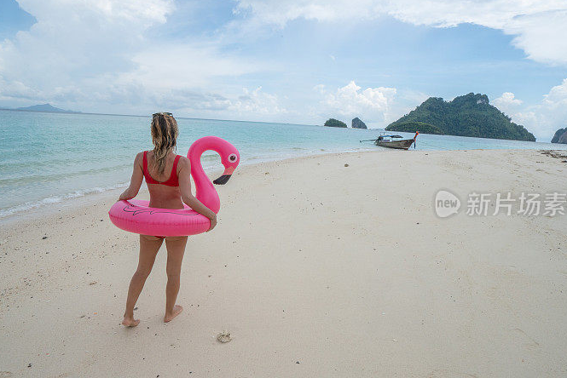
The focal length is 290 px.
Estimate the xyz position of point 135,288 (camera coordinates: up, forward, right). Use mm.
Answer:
(-996, 2854, -1484)

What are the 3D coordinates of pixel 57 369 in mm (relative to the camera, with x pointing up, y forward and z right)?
(-1603, 2496, -2006)

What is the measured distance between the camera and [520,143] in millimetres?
71190

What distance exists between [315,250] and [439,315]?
77.8 inches

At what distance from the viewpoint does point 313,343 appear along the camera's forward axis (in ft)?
9.18

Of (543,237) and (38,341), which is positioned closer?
(38,341)

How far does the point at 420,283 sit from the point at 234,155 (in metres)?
2.90

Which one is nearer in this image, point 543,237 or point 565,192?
point 543,237

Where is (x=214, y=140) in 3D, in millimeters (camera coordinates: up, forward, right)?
(520, 3198, -754)

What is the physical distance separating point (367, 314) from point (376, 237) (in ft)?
6.93

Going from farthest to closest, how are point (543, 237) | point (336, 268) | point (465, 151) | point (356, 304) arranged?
point (465, 151) > point (543, 237) > point (336, 268) > point (356, 304)

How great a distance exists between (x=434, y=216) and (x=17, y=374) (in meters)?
6.66

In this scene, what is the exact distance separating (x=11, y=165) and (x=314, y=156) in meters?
15.5

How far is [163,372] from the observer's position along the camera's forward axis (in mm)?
2469

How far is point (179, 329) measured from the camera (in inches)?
117

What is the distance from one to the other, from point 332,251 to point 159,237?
110 inches

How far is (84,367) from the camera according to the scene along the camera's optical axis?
2.52 m

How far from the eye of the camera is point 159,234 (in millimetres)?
2514

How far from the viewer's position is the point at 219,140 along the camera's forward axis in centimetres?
322

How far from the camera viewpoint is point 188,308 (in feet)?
10.9

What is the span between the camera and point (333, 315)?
3.19 meters

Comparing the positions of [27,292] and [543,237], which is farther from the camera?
[543,237]

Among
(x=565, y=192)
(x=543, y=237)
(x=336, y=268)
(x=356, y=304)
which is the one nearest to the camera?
(x=356, y=304)
